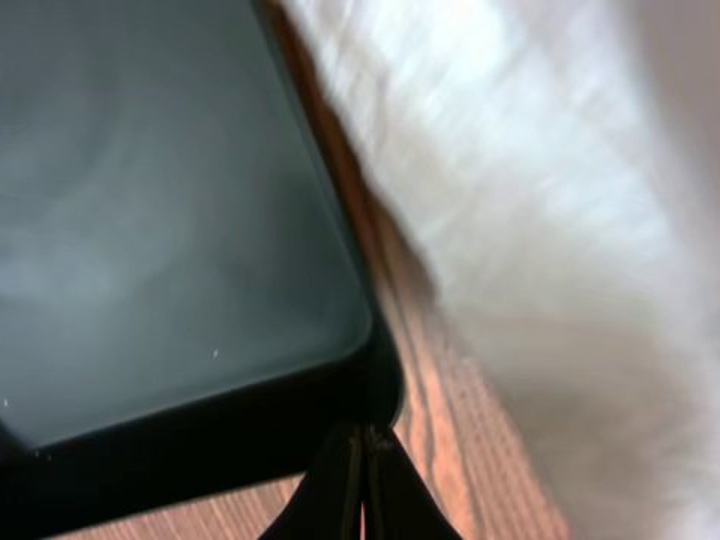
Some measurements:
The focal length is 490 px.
Give me the depth of pixel (x=186, y=411). Round it.
Answer: 0.17 m.
Camera-to-pixel (x=12, y=516) range? Round it.
Answer: 0.17 m.
Pixel (x=273, y=60) is how far from the camera? Round it.
Answer: 0.14 m.
Work out how far pixel (x=438, y=330) is from the camera's viewpoint. Round it.
Answer: 0.16 m.
Along the viewing direction, how far away is pixel (x=465, y=185)? Round it.
Answer: 0.15 m.
Can you tell how far pixel (x=488, y=89) is from the camera? Round it.
Answer: 0.14 m.
At what distance from the camera does pixel (x=486, y=234) appear? Round it.
Answer: 0.15 m.
